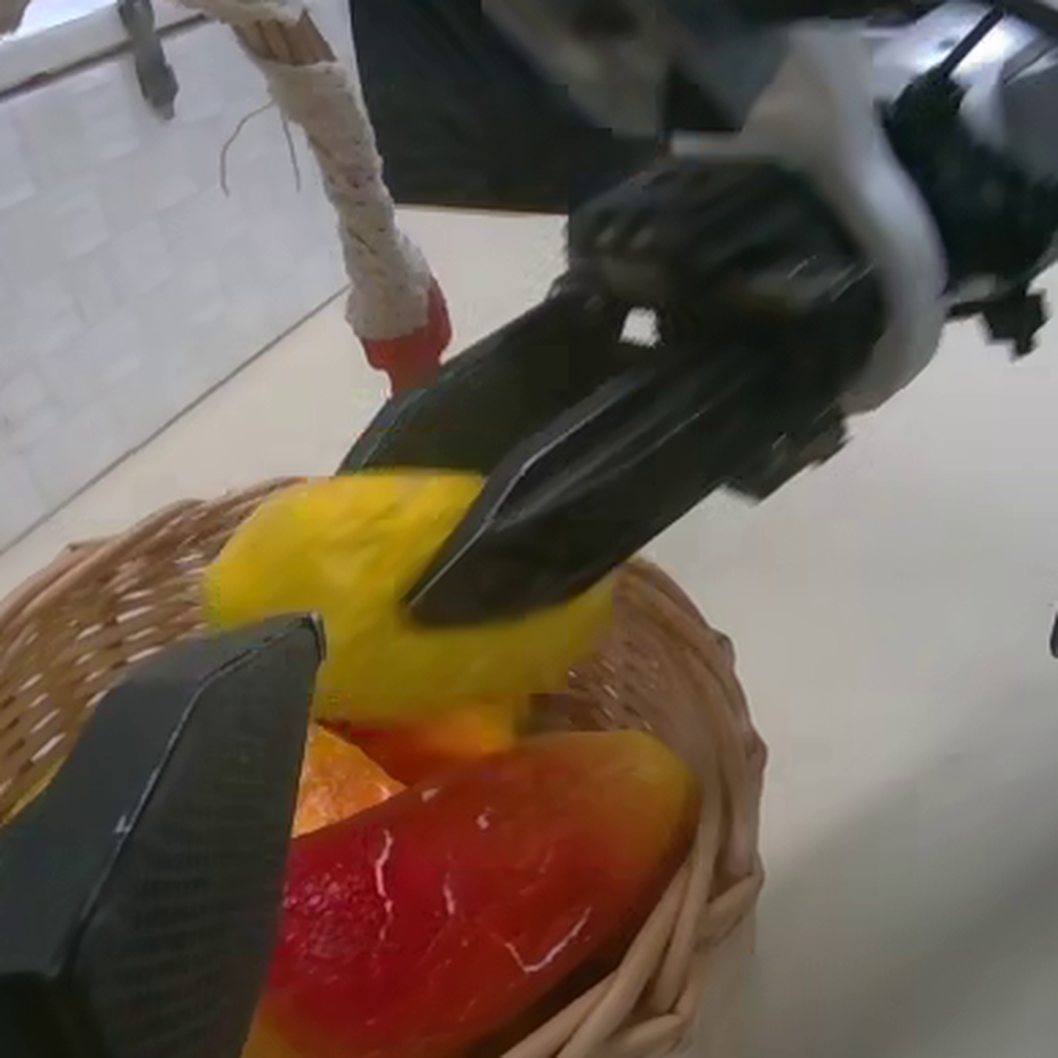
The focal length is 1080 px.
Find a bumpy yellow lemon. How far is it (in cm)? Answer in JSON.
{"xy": [335, 548], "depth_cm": 17.7}
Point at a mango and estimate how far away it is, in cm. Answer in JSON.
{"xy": [439, 909], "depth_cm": 17.3}
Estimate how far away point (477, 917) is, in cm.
17.5
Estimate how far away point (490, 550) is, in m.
0.178
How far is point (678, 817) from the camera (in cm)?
20.0
